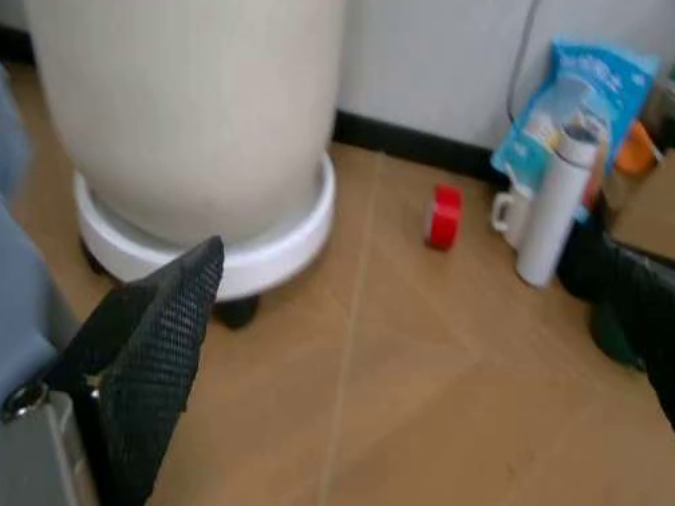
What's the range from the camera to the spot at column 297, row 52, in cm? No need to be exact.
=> I'd say 50 cm.
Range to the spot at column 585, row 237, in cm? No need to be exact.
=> Approximately 76 cm.
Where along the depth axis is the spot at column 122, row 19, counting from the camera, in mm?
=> Depth: 434 mm.
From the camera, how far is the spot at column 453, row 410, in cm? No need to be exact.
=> The depth is 62 cm.
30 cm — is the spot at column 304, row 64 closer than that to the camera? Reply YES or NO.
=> NO
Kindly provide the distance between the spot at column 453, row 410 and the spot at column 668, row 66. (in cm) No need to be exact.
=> approx 73 cm
